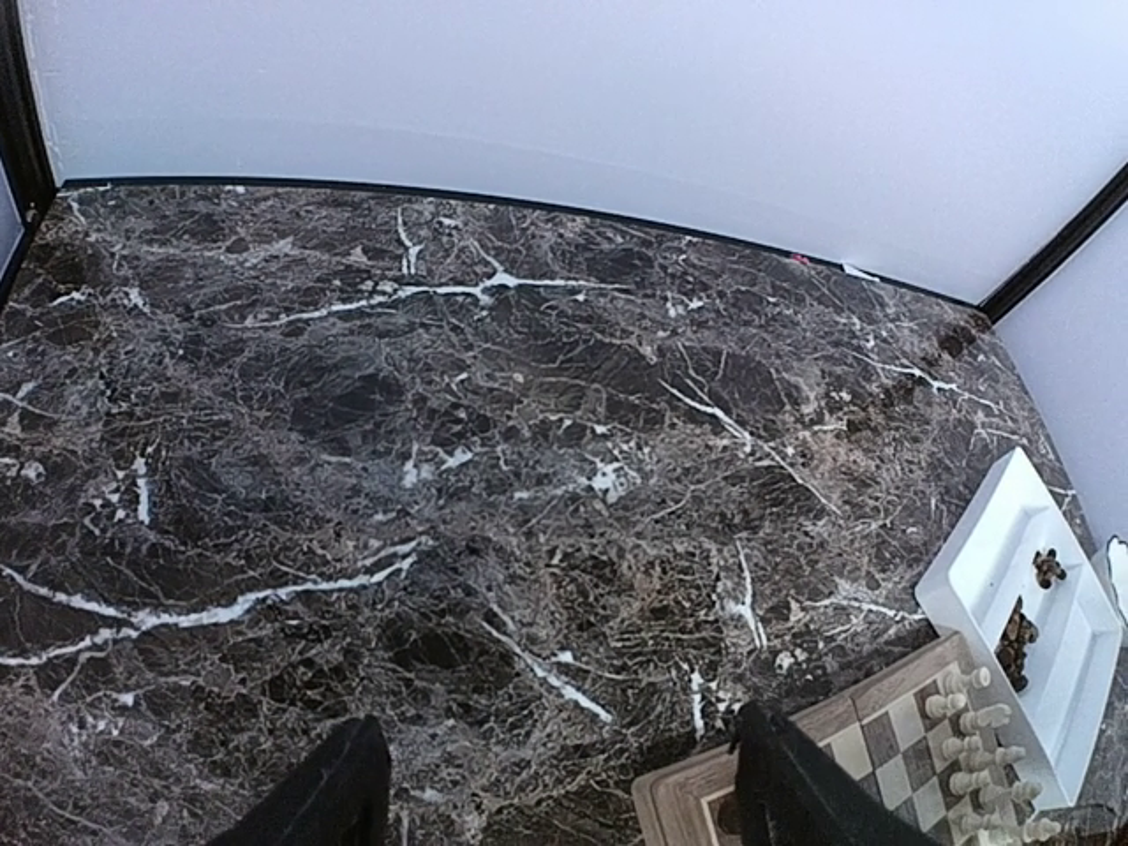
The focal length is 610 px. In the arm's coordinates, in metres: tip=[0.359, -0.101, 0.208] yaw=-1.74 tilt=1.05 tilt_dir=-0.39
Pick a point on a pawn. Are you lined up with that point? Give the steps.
Pawn: pixel (938, 705)
Going straight down, the gripper lands at: (416, 765)
Gap right in the picture ~ 0.331 m
Gap up in the picture ~ 0.010 m
Picture right, in the arm's axes = (cos(yaw), sin(yaw)) = (cos(-1.74), sin(-1.74)) = (-0.168, -0.986)
Picture up, in the arm's axes = (-sin(yaw), cos(yaw)) = (0.986, -0.168)
Move = gap right * picture right + gap up * picture up = 0.331 * (-0.168, -0.986) + 0.010 * (0.986, -0.168) = (-0.046, -0.328) m
New position = tip + move = (0.359, -0.101) + (-0.046, -0.328) = (0.313, -0.429) m
Distance to move = sqrt((-0.046)**2 + (-0.328)**2) = 0.331 m
Lined up (within 0.02 m)? 0.331 >= 0.02, so no
